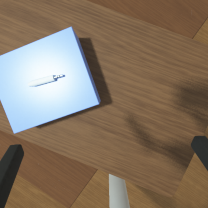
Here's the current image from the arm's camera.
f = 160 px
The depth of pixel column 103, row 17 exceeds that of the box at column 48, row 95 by 4 centimeters.
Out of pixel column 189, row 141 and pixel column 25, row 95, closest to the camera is pixel column 25, row 95.
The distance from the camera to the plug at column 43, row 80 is 24 centimeters.
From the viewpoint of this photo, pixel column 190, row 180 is 125 centimeters away.
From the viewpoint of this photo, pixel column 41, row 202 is 129 centimeters away.
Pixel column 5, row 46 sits 30 centimeters from the camera.
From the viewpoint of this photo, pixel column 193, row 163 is 123 centimeters away.
